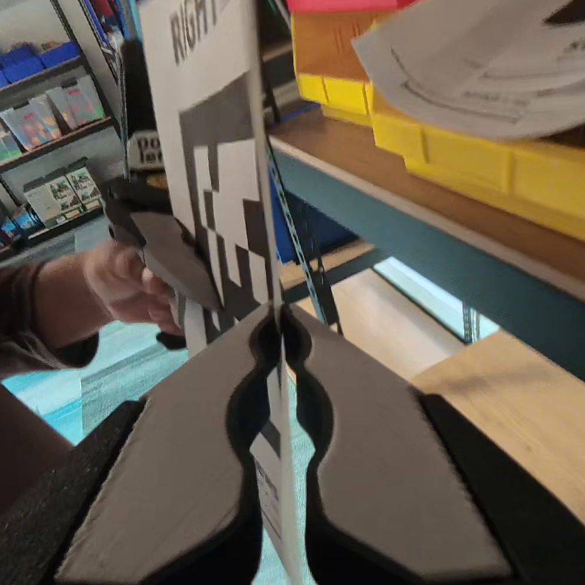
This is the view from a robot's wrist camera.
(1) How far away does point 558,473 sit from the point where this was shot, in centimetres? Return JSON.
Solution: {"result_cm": 67.0}
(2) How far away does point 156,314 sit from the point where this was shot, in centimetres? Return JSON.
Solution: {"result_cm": 36.5}
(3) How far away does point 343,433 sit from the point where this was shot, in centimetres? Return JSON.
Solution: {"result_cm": 8.5}
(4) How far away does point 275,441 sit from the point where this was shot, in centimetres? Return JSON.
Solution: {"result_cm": 17.2}
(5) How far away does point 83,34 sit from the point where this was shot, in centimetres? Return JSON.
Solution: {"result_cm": 445.7}
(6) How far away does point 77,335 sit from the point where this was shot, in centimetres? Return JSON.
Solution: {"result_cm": 42.9}
